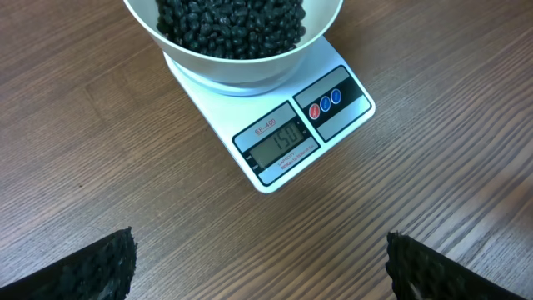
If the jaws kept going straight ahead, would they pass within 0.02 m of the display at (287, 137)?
nope
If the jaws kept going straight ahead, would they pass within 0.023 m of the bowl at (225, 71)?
nope
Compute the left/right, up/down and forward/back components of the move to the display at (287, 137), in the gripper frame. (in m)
0.019 m to the right, 0.028 m down, 0.164 m forward
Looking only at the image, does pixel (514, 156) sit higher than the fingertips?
yep
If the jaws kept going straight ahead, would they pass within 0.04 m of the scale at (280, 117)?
yep
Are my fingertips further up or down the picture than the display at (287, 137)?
down
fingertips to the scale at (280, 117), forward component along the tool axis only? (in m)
0.173 m
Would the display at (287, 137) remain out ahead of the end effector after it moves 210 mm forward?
nope
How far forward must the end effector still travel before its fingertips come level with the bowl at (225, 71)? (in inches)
4.6 in
